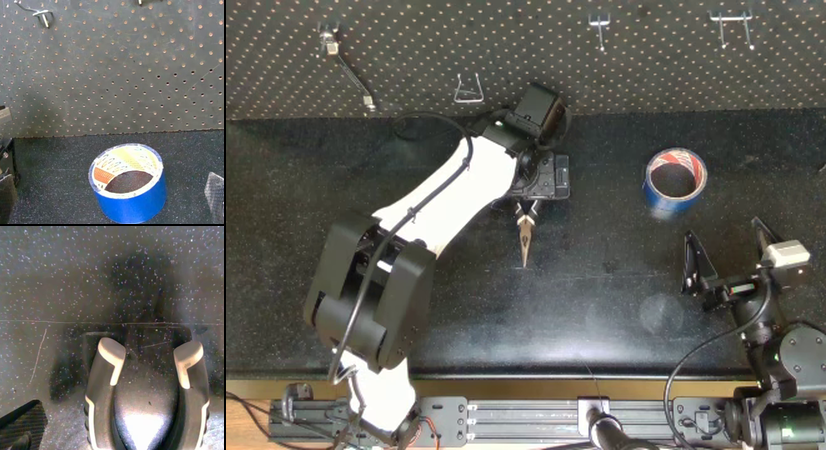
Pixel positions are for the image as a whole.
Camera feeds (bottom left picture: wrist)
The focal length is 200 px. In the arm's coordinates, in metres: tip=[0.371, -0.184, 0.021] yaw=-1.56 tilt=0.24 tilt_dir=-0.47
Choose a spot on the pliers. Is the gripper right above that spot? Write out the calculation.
Pliers: pixel (106, 390)
Where the gripper would land: (138, 403)
Offset right in the image: about -0.014 m
Offset up in the image: about 0.016 m
Image right, in the arm's axes = (cos(yaw), sin(yaw)) = (cos(-1.56), sin(-1.56)) = (0.011, -1.000)
Image up, in the arm's axes = (-sin(yaw), cos(yaw)) = (1.000, 0.011)
Move = offset right * image right + offset up * image up = -0.014 * (0.011, -1.000) + 0.016 * (1.000, 0.011) = (0.016, 0.014) m
Target = tip + move = (0.371, -0.184) + (0.016, 0.014) = (0.387, -0.170) m
Distance to move = sqrt(0.016^2 + 0.014^2) = 0.021 m
Lined up (within 0.02 m)? 0.021 >= 0.02, so no
